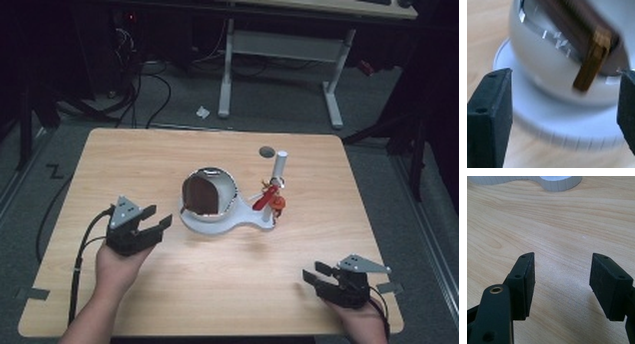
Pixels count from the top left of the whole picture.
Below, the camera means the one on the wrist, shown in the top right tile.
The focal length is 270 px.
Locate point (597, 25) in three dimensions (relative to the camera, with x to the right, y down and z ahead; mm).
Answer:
(25, -32, 148)

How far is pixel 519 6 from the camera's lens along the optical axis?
187 millimetres

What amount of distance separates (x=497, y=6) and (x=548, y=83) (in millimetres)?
206

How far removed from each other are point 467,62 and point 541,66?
120 millimetres

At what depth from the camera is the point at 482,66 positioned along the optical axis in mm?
277

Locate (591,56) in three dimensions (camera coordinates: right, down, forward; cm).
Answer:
(2.1, -1.5, 14.5)

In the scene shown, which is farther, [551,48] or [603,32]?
[551,48]

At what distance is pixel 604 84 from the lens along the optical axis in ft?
0.614

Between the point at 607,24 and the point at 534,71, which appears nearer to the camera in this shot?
the point at 607,24

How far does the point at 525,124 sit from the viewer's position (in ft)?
0.739

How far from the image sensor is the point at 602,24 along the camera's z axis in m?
0.148

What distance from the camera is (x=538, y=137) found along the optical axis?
0.738 feet

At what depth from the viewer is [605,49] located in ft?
0.467

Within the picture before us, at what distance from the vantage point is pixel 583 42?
150 millimetres

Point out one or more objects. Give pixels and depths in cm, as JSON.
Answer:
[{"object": "white spherical shell", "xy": [599, 25], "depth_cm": 14.8}]

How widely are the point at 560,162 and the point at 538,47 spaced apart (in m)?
0.093
